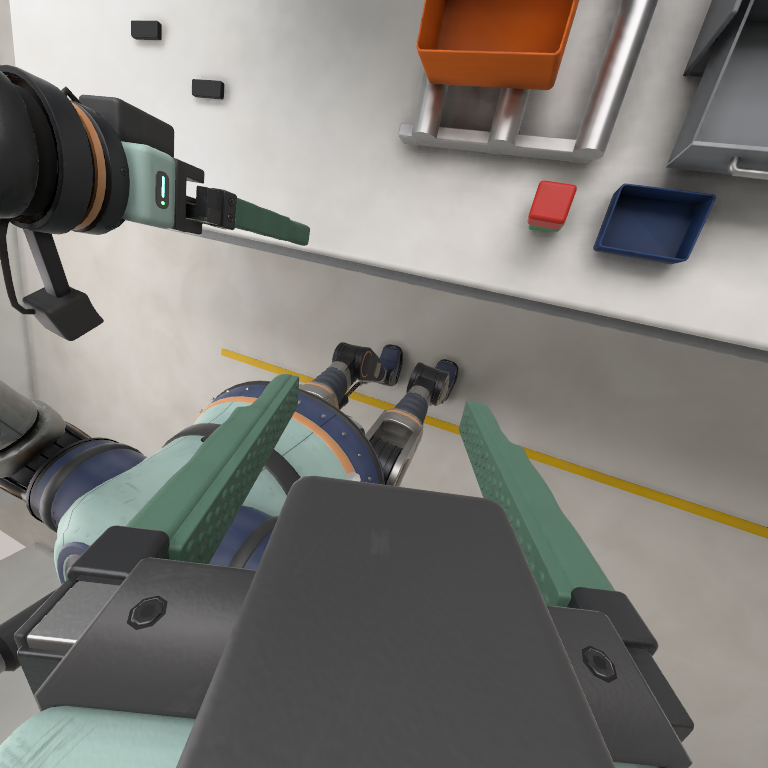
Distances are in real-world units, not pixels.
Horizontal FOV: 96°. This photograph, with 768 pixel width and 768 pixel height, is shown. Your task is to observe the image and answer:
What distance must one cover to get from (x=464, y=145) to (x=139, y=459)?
0.687 m

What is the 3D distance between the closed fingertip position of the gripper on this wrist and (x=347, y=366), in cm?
90.1

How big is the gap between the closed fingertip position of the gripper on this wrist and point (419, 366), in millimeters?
898

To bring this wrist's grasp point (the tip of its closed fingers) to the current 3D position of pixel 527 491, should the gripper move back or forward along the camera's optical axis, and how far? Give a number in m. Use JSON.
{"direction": "back", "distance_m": 0.063}

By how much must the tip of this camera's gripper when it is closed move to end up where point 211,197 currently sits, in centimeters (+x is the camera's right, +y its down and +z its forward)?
(-10.4, -12.3, 4.1)

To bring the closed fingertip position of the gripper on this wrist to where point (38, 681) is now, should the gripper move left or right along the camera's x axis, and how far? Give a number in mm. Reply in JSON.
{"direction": "left", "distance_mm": 53}

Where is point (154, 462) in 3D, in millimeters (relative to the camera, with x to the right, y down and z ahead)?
(-277, 95, 413)

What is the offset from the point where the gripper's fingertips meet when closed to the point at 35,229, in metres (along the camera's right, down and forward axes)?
(-0.174, -0.087, 0.004)

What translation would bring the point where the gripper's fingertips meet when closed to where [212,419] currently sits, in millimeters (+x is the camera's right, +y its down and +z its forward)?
(-262, 45, 359)

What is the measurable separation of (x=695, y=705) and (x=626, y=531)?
0.844m

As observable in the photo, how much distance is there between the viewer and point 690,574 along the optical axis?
4.468 feet

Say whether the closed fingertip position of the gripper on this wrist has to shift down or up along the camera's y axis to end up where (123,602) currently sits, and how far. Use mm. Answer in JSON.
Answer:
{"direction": "down", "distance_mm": 22}

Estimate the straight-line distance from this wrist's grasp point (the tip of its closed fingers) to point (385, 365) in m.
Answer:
1.349

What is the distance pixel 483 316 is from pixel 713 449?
0.956 m

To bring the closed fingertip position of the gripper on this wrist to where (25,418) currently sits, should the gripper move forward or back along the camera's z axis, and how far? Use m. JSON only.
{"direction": "forward", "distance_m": 0.239}

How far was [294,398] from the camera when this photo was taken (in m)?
0.158

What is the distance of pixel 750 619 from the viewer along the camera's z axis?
4.349 feet

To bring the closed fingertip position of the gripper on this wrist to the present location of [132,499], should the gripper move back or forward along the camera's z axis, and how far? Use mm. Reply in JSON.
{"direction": "forward", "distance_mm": 183}

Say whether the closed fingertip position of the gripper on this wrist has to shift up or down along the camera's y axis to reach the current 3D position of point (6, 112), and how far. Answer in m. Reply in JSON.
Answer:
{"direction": "up", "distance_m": 0.121}

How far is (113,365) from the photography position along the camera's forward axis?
2.248m
